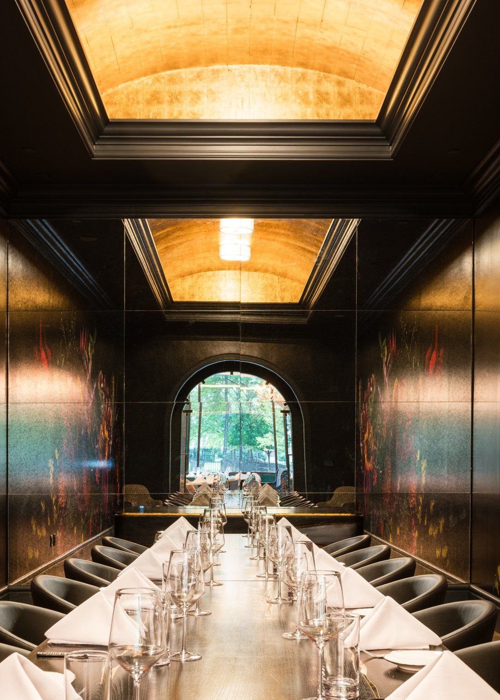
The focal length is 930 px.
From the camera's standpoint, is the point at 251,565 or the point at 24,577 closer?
the point at 251,565

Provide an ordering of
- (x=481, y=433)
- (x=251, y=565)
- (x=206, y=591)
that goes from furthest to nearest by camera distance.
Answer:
(x=481, y=433) → (x=251, y=565) → (x=206, y=591)

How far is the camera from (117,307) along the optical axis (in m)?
7.60

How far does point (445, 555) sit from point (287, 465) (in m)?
1.49

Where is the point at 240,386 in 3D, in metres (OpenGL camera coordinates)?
(-0.08, -0.31, -7.65)

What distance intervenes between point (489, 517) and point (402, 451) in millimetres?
1276

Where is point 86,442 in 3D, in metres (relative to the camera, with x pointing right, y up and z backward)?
(-1.32, -0.75, -7.43)

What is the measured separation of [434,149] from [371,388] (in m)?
2.29

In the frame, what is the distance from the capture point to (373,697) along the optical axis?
6.37 feet

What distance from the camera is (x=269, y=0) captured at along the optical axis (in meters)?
5.57

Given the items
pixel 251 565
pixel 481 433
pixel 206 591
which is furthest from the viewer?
pixel 481 433

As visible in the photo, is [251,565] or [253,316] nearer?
[251,565]

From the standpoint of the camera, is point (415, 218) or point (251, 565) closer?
point (251, 565)

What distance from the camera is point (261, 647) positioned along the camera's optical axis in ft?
8.11

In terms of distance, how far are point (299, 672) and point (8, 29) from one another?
329cm

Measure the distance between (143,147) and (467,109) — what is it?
2053 millimetres

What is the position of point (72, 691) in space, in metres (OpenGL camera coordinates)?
(-0.33, -0.63, -1.66)

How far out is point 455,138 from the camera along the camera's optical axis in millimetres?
5751

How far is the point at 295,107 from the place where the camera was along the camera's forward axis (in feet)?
21.1

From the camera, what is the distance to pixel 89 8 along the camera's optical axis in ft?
17.5

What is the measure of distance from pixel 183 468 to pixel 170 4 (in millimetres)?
3556

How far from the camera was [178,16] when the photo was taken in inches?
225

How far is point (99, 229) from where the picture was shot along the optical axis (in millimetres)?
7415
